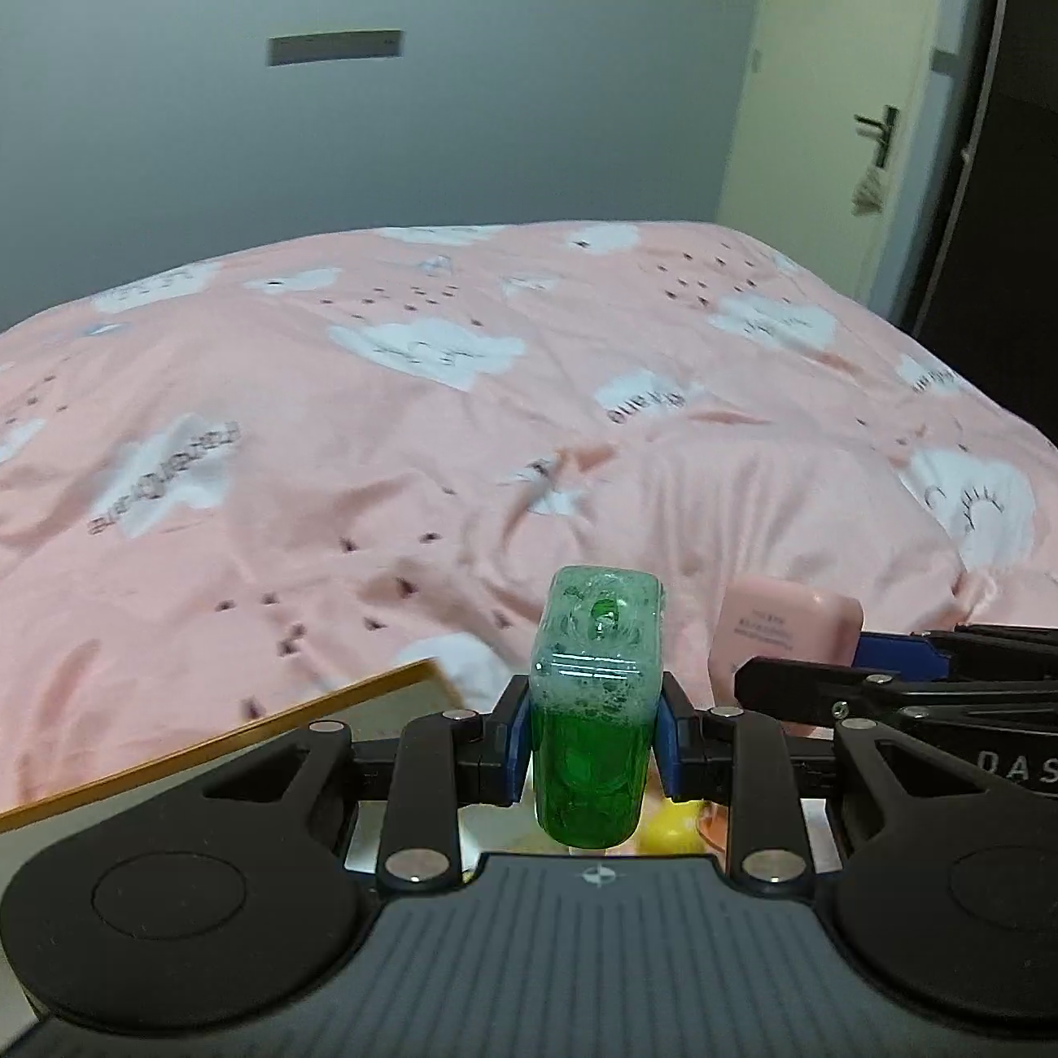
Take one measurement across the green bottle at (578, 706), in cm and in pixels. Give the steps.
Real size ≈ 2.7 cm
Opposite edges: (531, 702), (656, 713)
Size in the image = √((656 − 531)² + (713 − 702)²) = 125 px
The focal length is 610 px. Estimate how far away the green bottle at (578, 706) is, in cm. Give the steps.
Distance = focal length × real size / size in the image = 610 × 2.7 / 125 = 13.2 cm
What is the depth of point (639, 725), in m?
0.125
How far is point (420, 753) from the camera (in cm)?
8.8
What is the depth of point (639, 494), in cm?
41.6
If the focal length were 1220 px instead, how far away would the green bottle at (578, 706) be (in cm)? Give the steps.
Distance = focal length × real size / size in the image = 1220 × 2.7 / 125 = 26.4 cm
